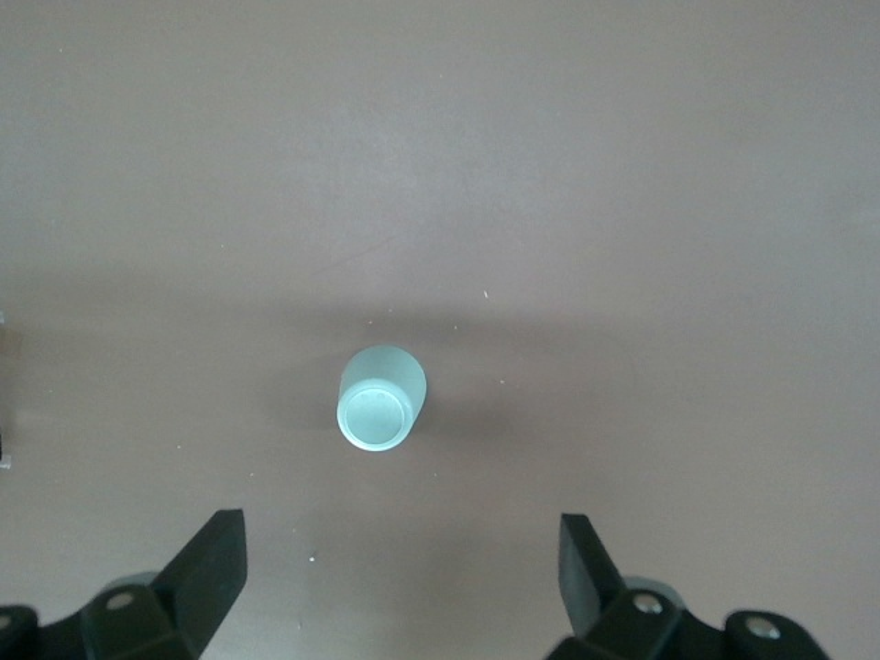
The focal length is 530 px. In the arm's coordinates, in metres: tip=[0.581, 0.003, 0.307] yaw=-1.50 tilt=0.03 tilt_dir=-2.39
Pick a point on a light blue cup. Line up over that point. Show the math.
Light blue cup: at (382, 388)
Going straight down, the gripper lands at: (420, 351)
Error right in the image ~ -0.027 m
Error up in the image ~ -0.012 m
Image right, in the arm's axes = (cos(yaw), sin(yaw)) = (cos(-1.50), sin(-1.50)) = (0.071, -0.997)
Image up, in the arm's axes = (-sin(yaw), cos(yaw)) = (0.997, 0.071)
Move = error right * image right + error up * image up = -0.027 * (0.071, -0.997) + (-0.012) * (0.997, 0.071) = (-0.014, 0.026) m
Target = tip + move = (0.581, 0.003) + (-0.014, 0.026) = (0.567, 0.029) m
Distance to move = sqrt((-0.014)**2 + 0.026**2) = 0.030 m
Lined up before moving (within 0.02 m)? 0.030 >= 0.02, so no
